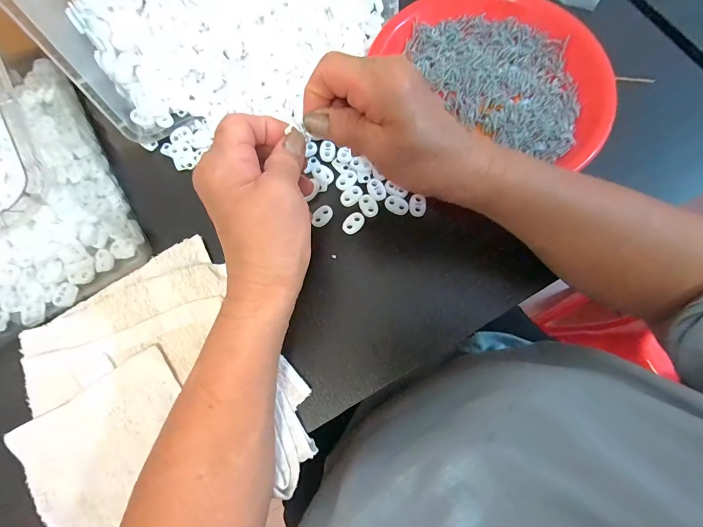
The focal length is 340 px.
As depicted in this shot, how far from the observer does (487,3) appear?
0.356 m

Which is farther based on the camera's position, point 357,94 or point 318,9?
point 318,9

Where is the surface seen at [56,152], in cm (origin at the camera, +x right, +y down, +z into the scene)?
(-28.0, -10.6, 32.1)

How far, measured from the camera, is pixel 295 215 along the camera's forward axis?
197 millimetres

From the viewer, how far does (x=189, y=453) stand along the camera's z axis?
199 mm

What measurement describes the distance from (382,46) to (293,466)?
0.403 m

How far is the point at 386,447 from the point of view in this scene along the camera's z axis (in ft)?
0.927

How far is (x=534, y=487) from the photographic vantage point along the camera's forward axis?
7.33 inches

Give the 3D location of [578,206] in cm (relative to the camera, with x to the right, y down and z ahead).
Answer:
(15.6, -3.9, 23.3)

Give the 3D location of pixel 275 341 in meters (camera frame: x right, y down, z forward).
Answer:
(-0.049, 0.050, 0.217)

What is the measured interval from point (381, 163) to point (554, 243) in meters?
0.145

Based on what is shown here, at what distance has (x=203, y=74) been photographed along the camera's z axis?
0.327m

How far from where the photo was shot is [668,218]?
240 millimetres

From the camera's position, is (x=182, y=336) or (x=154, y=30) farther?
(x=154, y=30)

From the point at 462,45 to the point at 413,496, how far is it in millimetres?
404

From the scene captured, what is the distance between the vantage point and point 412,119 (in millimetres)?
198

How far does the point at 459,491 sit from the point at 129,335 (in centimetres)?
27.1

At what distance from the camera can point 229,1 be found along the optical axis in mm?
314

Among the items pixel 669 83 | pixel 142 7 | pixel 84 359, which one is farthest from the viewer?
pixel 669 83

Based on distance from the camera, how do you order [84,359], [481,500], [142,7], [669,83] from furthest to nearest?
[669,83], [142,7], [84,359], [481,500]

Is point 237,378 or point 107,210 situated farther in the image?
point 107,210

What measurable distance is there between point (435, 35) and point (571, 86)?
0.146 metres

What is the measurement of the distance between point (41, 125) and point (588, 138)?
0.525 m
